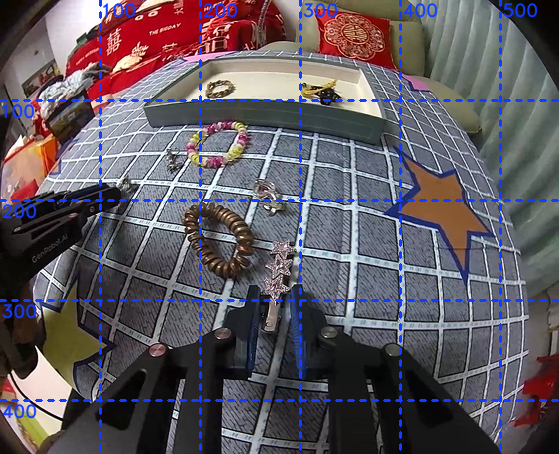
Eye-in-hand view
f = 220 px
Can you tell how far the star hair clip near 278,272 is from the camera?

13.4 centimetres

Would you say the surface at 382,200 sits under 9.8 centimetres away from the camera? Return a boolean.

false

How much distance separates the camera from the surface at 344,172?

17.9 centimetres

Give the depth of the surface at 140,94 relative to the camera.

31.6 centimetres

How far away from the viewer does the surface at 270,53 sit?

40.3 centimetres

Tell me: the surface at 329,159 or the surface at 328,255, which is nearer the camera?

the surface at 328,255

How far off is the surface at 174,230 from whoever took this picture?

15.3 centimetres

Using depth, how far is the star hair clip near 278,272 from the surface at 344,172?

11.1 centimetres

